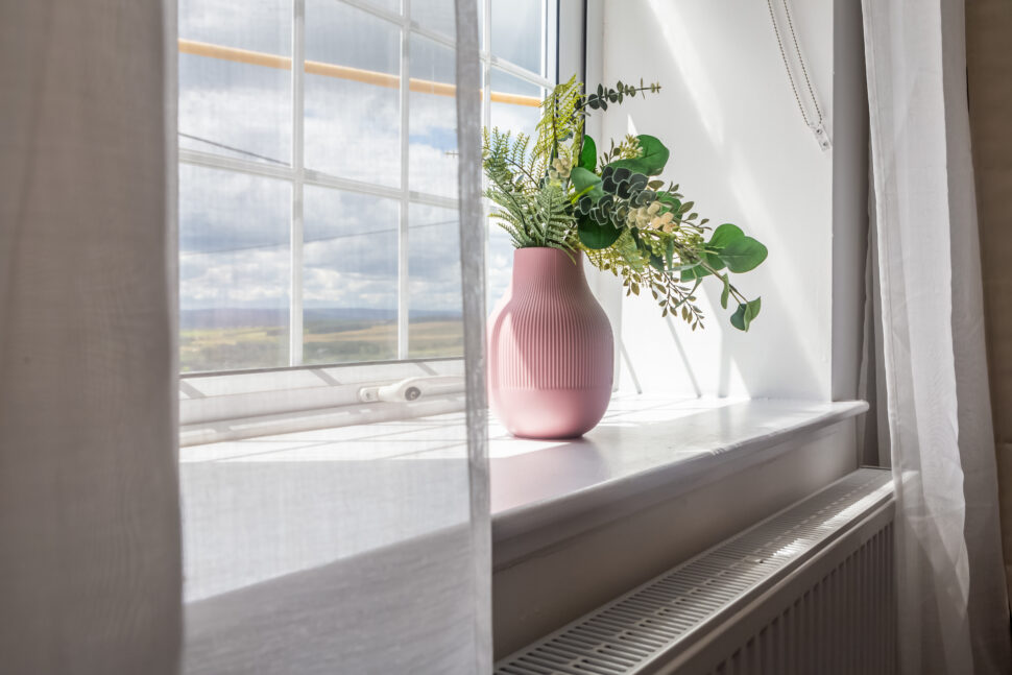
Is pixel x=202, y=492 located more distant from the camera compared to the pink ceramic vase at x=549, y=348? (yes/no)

No.

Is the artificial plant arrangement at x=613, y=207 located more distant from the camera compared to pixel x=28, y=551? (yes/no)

Yes.

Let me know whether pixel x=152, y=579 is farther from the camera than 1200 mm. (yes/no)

No.

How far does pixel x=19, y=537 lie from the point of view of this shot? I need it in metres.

Roughly 0.568 m.

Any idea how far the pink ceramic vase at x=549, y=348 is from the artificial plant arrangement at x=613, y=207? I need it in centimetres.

It comes to 17.0 cm.

